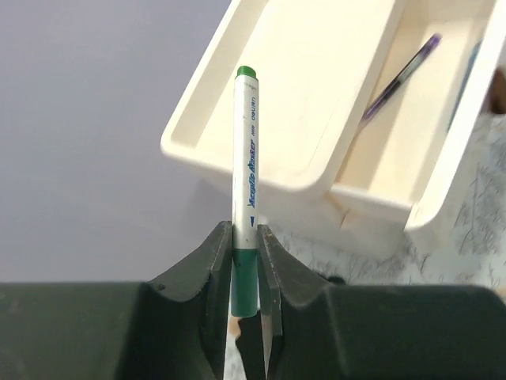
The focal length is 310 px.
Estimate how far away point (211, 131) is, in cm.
36.1
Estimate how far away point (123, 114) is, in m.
0.393
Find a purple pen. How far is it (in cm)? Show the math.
Location: (432, 43)
Edges: (362, 122), (439, 35)
Size in the image = sqrt((439 - 362)^2 + (122 - 35)^2) = 116 px
True size ≈ 12.2 cm
Distance from the camera = focal length * true size / size in the image = 310 * 12.2 / 116 = 32.6 cm
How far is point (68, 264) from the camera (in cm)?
38.0
